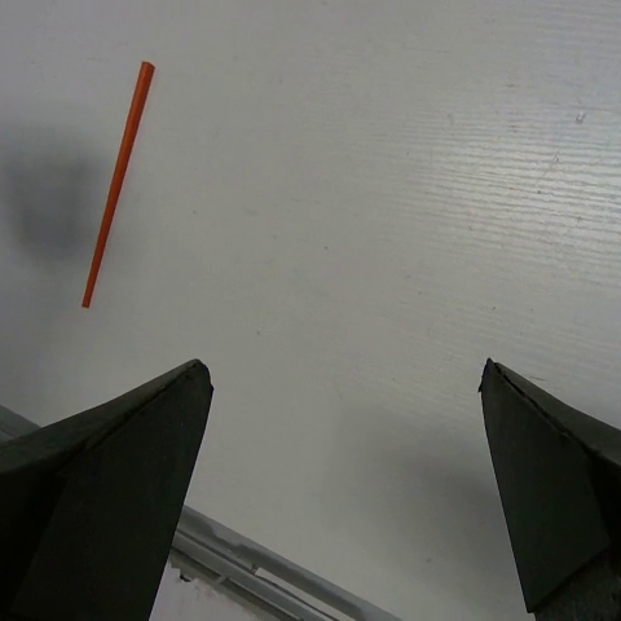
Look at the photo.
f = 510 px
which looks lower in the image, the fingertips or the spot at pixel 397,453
the spot at pixel 397,453
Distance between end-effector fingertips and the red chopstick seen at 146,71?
321 millimeters
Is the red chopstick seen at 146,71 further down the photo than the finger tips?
no
